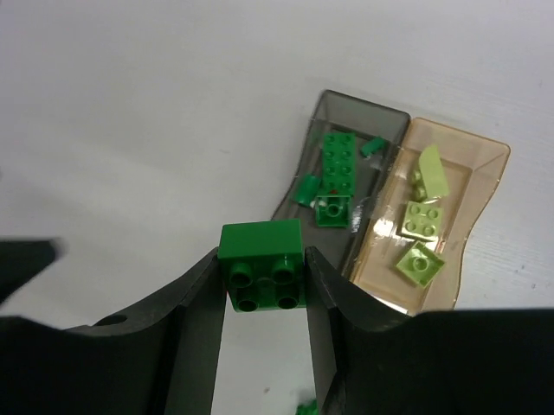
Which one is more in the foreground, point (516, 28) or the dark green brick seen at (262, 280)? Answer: the dark green brick seen at (262, 280)
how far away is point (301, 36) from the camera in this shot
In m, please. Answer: 0.38 m
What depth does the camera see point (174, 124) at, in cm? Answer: 39 cm
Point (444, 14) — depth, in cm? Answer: 36 cm
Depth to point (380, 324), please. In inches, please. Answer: 3 in
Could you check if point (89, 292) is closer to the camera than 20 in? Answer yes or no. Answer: yes
